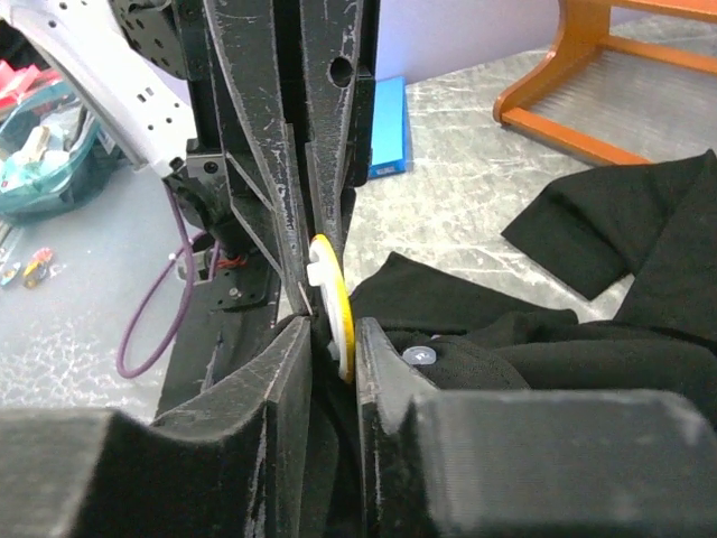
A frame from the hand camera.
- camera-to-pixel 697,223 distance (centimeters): 39.3
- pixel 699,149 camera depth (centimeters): 47.8
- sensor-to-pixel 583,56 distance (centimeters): 60.4
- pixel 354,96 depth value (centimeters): 16.6
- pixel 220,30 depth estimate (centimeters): 14.5
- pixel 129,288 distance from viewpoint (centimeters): 62.1
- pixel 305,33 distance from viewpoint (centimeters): 14.9
